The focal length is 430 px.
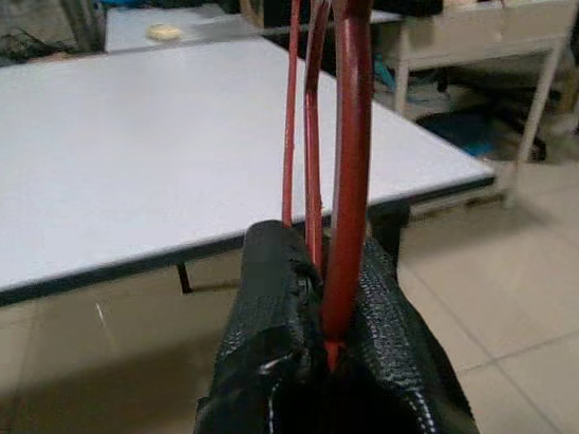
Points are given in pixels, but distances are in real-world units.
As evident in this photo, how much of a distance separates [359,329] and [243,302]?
1.8 cm

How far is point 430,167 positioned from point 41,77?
744 millimetres

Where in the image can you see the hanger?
[339,149]

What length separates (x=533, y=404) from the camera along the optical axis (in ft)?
3.063

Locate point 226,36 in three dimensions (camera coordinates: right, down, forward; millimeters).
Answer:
(-142, -405, 937)

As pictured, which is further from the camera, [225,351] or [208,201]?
[208,201]

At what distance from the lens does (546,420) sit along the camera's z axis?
0.906 m

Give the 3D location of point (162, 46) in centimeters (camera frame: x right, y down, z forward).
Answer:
(-27.2, -36.3, 88.8)

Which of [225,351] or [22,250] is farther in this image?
[22,250]

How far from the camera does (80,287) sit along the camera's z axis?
0.308 metres

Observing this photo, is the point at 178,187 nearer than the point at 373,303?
No

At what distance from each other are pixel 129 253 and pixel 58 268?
5.2cm

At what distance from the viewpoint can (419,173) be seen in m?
0.409

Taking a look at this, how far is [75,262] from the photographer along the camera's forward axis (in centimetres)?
32.0

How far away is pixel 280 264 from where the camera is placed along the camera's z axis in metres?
0.071

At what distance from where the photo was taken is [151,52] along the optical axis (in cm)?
86.5

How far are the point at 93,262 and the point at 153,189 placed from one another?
108mm

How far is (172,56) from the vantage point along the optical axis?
0.832 meters
